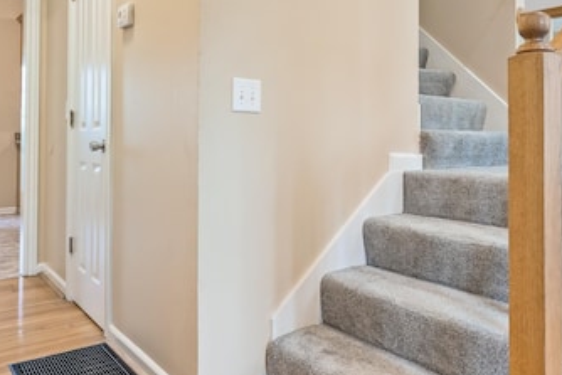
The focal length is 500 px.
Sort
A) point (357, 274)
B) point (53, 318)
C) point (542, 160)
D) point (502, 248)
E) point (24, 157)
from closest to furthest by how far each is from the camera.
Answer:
point (542, 160), point (502, 248), point (357, 274), point (53, 318), point (24, 157)

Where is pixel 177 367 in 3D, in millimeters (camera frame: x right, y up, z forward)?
(-378, -653, 1978)

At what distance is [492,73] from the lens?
10.2 ft

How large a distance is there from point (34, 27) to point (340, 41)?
2.46 metres

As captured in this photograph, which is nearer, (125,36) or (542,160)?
(542,160)

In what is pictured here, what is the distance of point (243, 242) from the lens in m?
1.90

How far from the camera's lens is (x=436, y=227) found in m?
2.05

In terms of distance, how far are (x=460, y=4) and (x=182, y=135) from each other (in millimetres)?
2351

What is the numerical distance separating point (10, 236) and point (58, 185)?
207 cm

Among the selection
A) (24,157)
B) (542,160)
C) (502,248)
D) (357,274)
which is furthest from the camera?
(24,157)

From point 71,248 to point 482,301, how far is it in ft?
7.79

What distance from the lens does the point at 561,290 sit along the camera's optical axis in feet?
3.69

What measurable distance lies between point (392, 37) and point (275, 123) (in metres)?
0.82

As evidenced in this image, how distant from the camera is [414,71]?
7.93 ft

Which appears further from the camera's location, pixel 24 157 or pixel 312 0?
pixel 24 157

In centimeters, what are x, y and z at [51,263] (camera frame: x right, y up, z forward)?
(-154, -49, 356)

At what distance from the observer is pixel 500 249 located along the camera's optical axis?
175 centimetres

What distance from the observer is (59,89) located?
11.0 ft

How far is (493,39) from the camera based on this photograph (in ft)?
10.1

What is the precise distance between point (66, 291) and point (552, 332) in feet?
9.31

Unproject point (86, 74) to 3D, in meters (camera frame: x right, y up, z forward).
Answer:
(-1.08, 0.64, 2.81)

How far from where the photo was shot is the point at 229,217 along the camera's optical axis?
1.86 meters

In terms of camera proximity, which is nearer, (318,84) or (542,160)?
(542,160)
